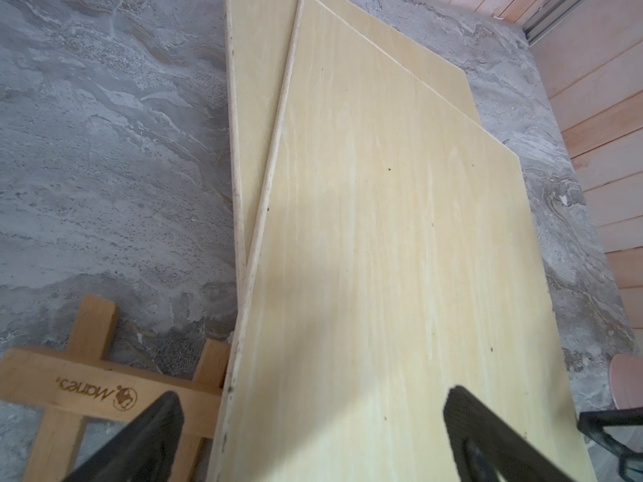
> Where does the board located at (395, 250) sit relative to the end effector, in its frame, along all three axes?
5.1 centimetres right, 0.8 centimetres up, 8.9 centimetres forward.
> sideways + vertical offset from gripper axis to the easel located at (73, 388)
12.4 centimetres left, 3.5 centimetres down.
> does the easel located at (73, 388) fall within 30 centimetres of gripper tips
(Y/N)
Y.
